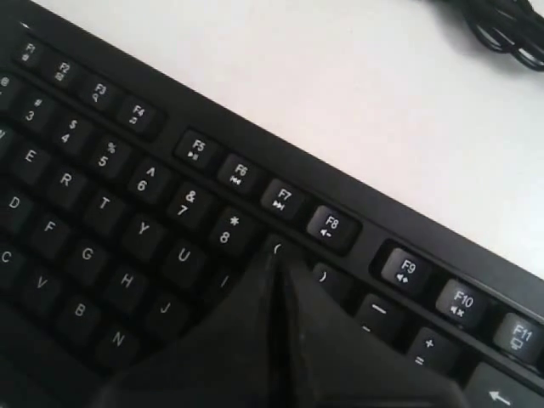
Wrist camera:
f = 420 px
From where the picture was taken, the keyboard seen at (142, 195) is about 6.3 inches away.
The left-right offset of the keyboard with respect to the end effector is 2.0 inches to the left.
